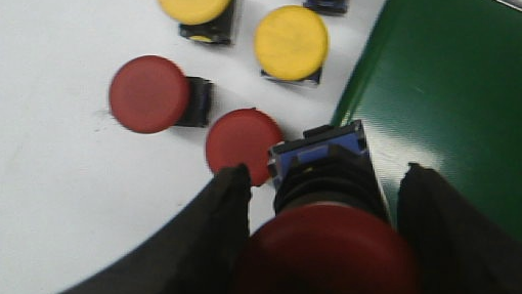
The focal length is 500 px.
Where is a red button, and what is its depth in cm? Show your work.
Location: (148, 89)
Opposite edges: (120, 122), (176, 67)
Apparent size = √((176 - 120)² + (122 - 67)²) = 78 px
Physical size ≈ 3.7 cm
Depth = focal length · physical size / apparent size = 500 · 3.7 / 78 = 23.7 cm
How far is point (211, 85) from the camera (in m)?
0.319
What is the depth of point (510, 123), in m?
0.256
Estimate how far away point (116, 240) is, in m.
0.311
